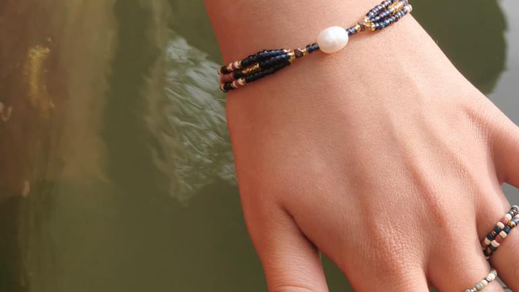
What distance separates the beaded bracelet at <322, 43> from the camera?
Approx. 0.373 meters

